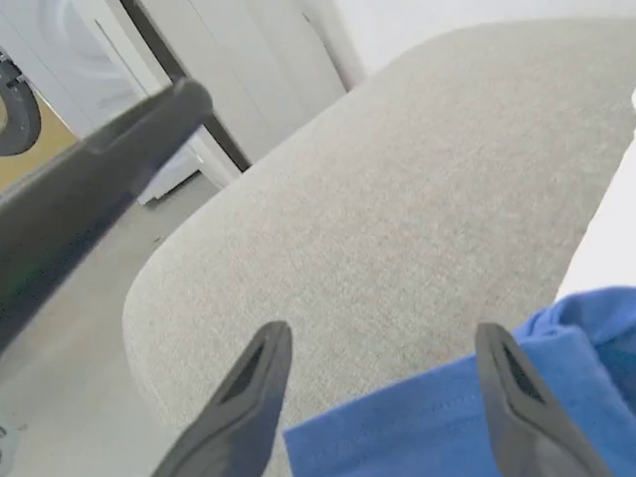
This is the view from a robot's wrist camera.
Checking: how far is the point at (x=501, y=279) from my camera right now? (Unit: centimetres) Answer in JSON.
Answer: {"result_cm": 21.7}
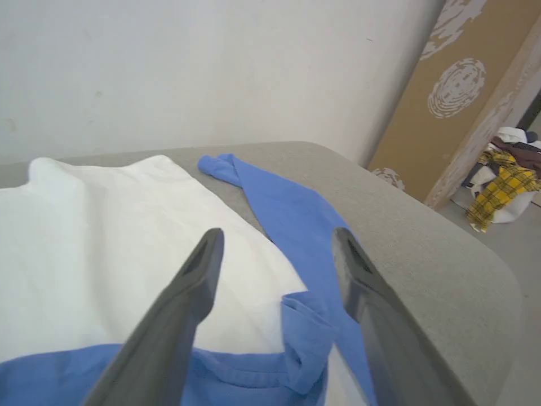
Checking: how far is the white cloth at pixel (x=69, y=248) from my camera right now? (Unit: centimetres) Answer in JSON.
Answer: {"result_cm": 22.4}
